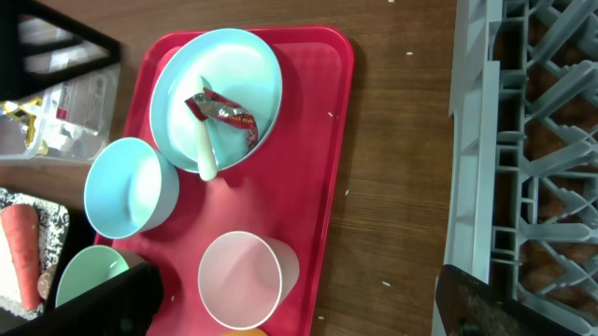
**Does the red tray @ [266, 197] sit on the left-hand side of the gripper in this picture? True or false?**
True

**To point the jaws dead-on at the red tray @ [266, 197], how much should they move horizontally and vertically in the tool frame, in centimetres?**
To line the gripper up with the red tray @ [266, 197] in its own frame, it should move 3.4 cm left and 10.1 cm down.

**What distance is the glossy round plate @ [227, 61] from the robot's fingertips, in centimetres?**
The glossy round plate @ [227, 61] lies roughly 35.4 cm from the fingertips.

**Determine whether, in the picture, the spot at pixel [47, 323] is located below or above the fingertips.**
The spot at pixel [47, 323] appears below the fingertips in the picture.

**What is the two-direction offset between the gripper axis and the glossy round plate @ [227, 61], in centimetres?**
The sideways and vertical offset from the gripper's axis to the glossy round plate @ [227, 61] is 9.1 cm left and 3.4 cm up.

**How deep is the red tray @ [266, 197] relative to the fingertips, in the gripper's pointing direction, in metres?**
In the pointing direction, the distance still to close between the jaws and the red tray @ [266, 197] is 0.223 m.

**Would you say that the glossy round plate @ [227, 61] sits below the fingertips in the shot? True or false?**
False.

